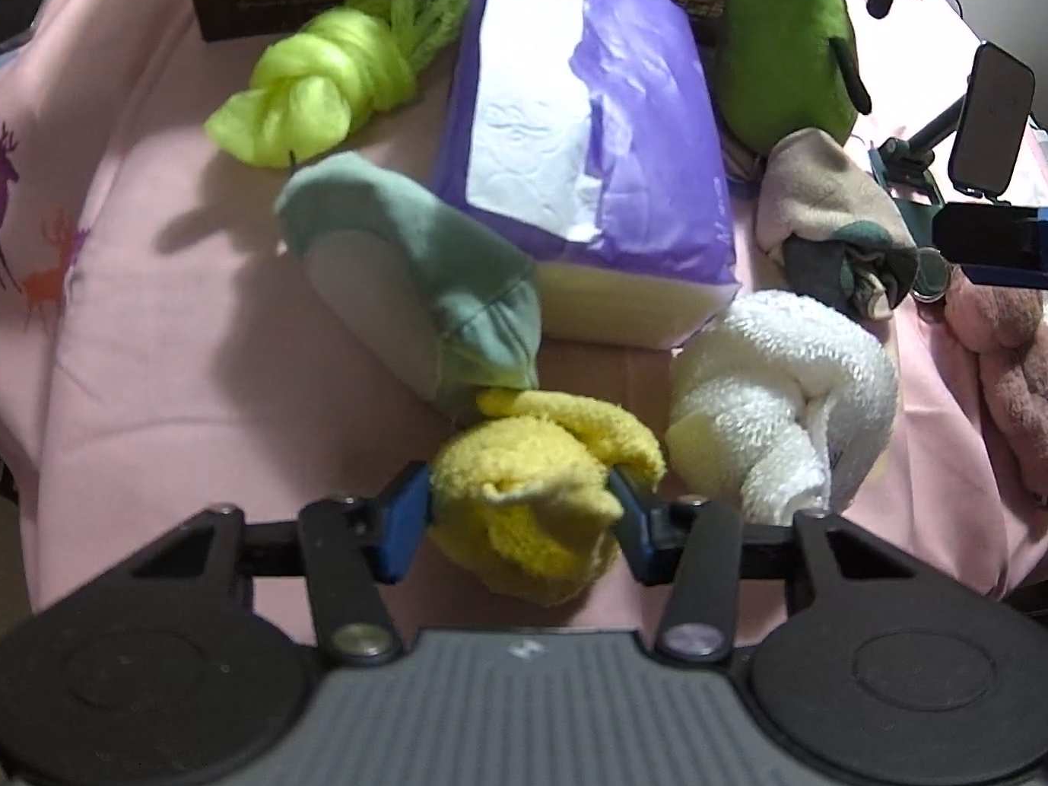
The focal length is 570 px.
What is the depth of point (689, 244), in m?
0.164
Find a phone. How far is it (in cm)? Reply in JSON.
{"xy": [970, 166], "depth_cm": 23.3}
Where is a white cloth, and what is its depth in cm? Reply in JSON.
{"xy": [785, 396], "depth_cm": 15.7}
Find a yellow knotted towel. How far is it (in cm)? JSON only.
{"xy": [522, 505], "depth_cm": 12.5}
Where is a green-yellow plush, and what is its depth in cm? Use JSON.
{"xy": [789, 62], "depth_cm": 21.7}
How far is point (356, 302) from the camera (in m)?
0.170
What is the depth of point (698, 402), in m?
0.172
